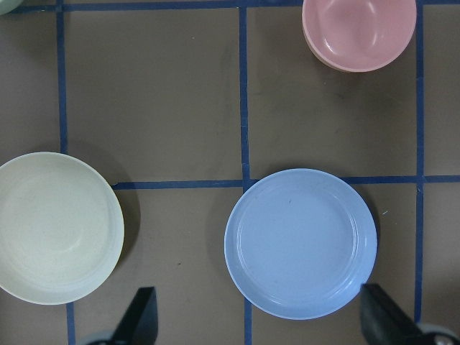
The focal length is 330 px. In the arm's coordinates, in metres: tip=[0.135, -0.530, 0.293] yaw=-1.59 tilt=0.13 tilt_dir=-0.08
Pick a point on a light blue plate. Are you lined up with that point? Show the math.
Light blue plate: at (300, 240)
Where the gripper would land: (240, 219)
Gap right in the picture ≈ 0.083 m
Gap up in the picture ≈ -0.031 m
Picture right, in the arm's axes = (cos(yaw), sin(yaw)) = (cos(-1.59), sin(-1.59)) = (-0.019, -1.000)
Picture up, in the arm's axes = (-sin(yaw), cos(yaw)) = (1.000, -0.019)
Move = gap right · picture right + gap up · picture up = 0.083 · (-0.019, -1.000) + (-0.031) · (1.000, -0.019) = (-0.033, -0.082) m
New position = tip + move = (0.135, -0.530) + (-0.033, -0.082) = (0.102, -0.612) m
Length of the move = √((-0.033)² + (-0.082)²) = 0.088 m
Lined up (within 0.02 m)? 0.088 ≥ 0.02, so no
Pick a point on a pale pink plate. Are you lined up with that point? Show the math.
Pale pink plate: at (353, 35)
Where the gripper would land: (240, 219)
Gap right in the picture ≈ 0.155 m
Gap up in the picture ≈ 0.240 m
Picture right, in the arm's axes = (cos(yaw), sin(yaw)) = (cos(-1.59), sin(-1.59)) = (-0.019, -1.000)
Picture up, in the arm's axes = (-sin(yaw), cos(yaw)) = (1.000, -0.019)
Move = gap right · picture right + gap up · picture up = 0.155 · (-0.019, -1.000) + 0.240 · (1.000, -0.019) = (0.237, -0.160) m
New position = tip + move = (0.135, -0.530) + (0.237, -0.160) = (0.372, -0.690) m
Length of the move = √(0.237² + (-0.160)²) = 0.286 m
Lined up (within 0.02 m)? 0.286 ≥ 0.02, so no
